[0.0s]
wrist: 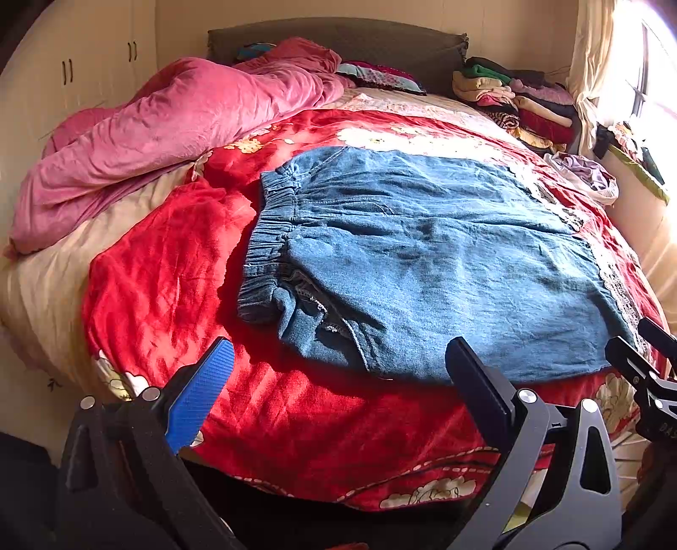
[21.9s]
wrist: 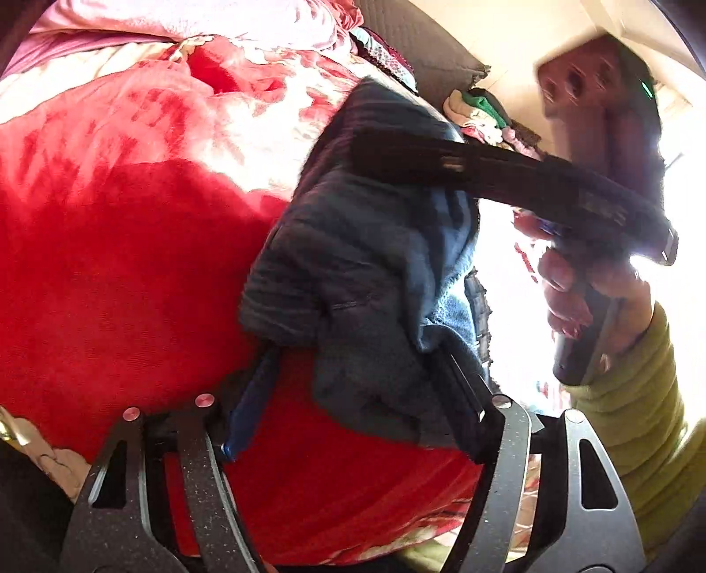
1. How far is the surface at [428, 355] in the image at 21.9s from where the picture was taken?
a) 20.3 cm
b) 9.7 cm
b) 9.7 cm
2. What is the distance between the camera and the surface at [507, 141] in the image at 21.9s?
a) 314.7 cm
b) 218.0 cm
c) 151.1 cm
c) 151.1 cm
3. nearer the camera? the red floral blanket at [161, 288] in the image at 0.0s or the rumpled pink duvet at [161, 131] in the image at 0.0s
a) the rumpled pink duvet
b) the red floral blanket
b) the red floral blanket
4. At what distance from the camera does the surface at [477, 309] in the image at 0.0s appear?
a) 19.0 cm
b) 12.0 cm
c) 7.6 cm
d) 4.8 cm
a) 19.0 cm
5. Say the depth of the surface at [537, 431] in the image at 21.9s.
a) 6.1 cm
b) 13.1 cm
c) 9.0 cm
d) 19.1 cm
a) 6.1 cm
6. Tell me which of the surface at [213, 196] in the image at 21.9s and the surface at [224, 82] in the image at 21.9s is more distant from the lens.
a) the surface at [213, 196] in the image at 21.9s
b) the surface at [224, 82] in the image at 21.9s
b) the surface at [224, 82] in the image at 21.9s
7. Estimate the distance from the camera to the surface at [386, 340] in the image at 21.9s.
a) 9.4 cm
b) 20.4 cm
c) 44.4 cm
a) 9.4 cm
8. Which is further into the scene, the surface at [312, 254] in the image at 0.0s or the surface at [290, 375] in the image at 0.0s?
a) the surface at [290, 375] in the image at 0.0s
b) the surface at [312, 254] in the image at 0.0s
b) the surface at [312, 254] in the image at 0.0s
